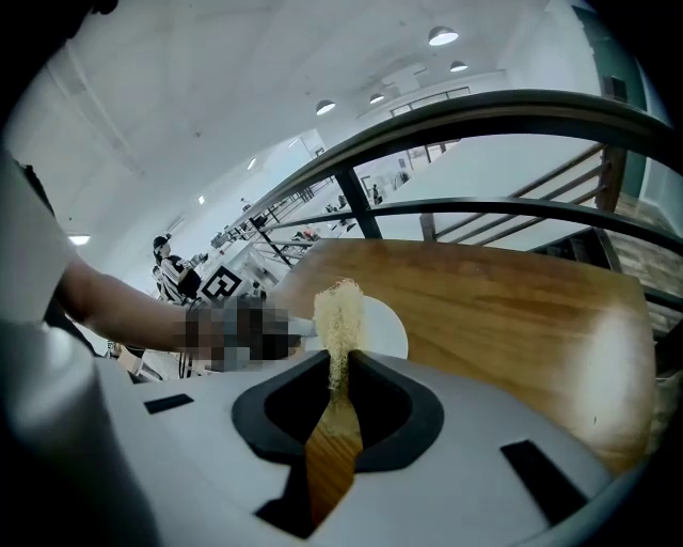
- the sponge at x=338, y=312 depth: 10.7 cm
- further back: the plate at x=386, y=329 or the surface at x=332, y=266: The surface at x=332, y=266
- the surface at x=453, y=405 z distance from camera: 4.0 cm
